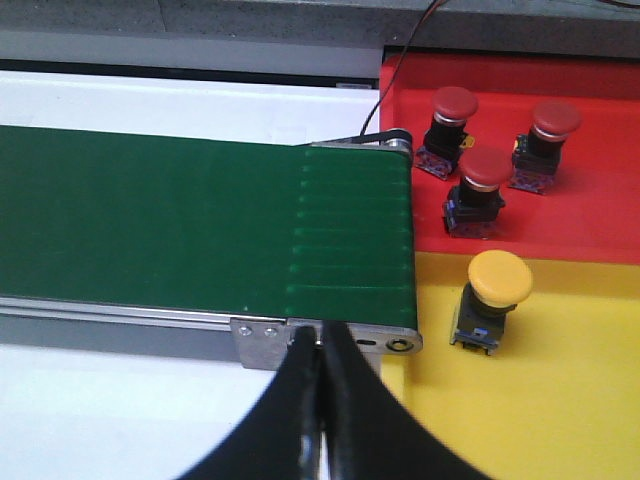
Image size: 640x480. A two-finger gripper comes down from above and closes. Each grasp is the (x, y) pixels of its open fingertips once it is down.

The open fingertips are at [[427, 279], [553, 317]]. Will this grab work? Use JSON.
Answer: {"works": true}

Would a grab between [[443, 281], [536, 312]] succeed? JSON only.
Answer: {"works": true}

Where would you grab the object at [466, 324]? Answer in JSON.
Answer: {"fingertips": [[445, 277], [533, 322]]}

